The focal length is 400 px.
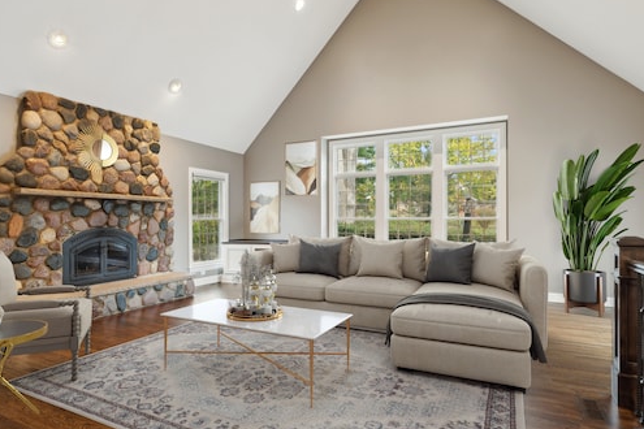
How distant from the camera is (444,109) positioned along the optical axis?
586cm

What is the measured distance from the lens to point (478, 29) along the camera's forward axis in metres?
5.60

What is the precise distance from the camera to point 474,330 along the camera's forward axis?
9.20 ft

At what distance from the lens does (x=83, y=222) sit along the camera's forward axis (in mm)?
4889

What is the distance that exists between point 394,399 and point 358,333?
139 cm

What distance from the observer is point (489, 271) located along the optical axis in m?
3.84

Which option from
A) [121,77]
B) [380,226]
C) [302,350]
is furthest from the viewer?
[380,226]

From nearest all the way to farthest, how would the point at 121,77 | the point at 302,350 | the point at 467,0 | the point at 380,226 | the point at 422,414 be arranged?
the point at 422,414
the point at 302,350
the point at 121,77
the point at 467,0
the point at 380,226

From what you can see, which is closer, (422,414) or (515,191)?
(422,414)

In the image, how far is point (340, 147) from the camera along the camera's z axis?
694 cm

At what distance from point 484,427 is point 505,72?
4.76m

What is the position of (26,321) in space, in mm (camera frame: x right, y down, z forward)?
(-1948, 706, 2616)

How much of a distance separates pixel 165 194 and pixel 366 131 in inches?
127

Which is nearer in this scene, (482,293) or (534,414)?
(534,414)

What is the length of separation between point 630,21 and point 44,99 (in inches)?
236

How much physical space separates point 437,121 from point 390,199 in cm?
142

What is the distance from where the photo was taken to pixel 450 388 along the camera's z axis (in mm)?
2776

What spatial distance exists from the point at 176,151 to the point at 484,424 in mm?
5464

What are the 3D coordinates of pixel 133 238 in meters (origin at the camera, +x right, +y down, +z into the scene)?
(-2.60, 0.33, 5.48)

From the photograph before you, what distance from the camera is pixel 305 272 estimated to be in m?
4.67

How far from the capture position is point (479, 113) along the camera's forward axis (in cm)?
566

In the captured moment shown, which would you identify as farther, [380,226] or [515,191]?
[380,226]

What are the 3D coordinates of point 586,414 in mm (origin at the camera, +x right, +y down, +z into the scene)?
(1569, 1186, 2439)
